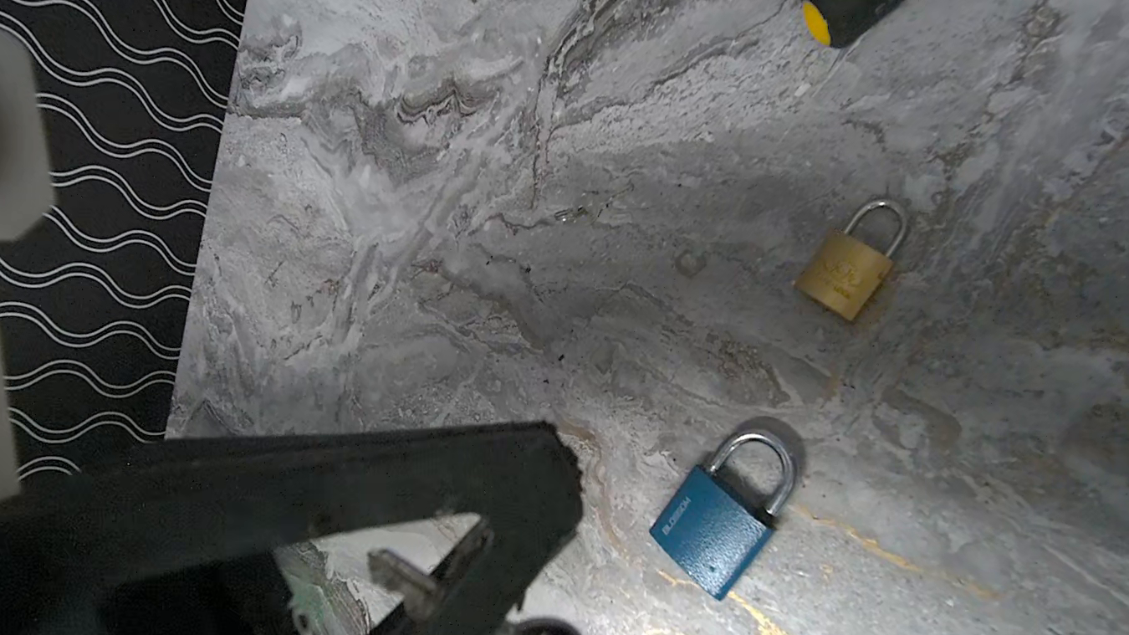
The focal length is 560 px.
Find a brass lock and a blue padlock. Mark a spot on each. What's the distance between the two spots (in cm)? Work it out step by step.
Brass lock: pixel (844, 274), depth ≈ 20.6 cm
Blue padlock: pixel (710, 529), depth ≈ 22.0 cm
Offset across the image ≈ 10.2 cm
Depth offset = 22.0 - 20.6 = 1.4 cm
Distance = sqrt(offset across the image^2 + depth offset^2) = sqrt(10.2^2 + 1.4^2) = 10.3 cm
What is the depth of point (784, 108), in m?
0.234
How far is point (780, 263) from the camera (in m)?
0.229
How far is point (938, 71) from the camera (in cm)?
20.5
